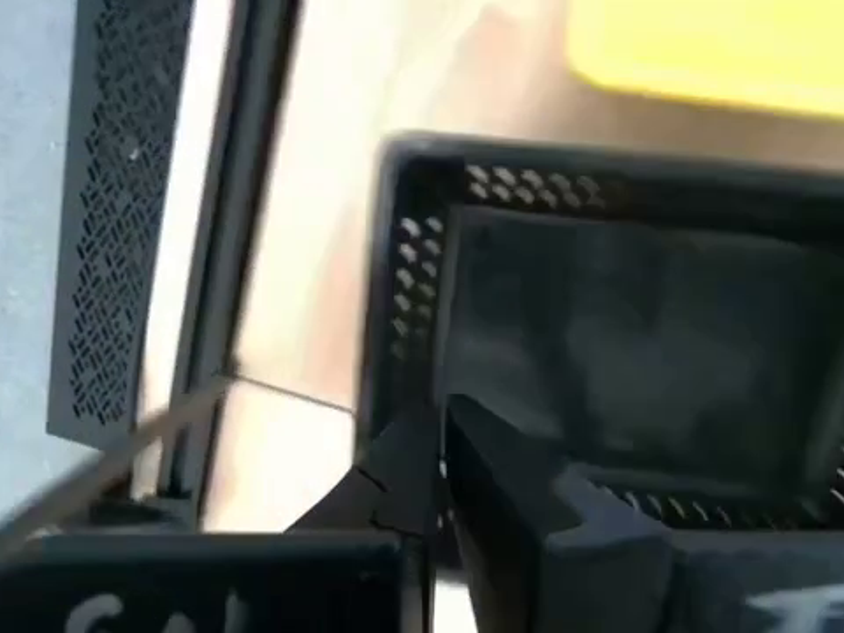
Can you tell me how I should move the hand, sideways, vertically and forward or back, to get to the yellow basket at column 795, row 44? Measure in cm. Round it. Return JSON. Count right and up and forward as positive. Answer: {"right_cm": 13, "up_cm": 8, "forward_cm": 11}
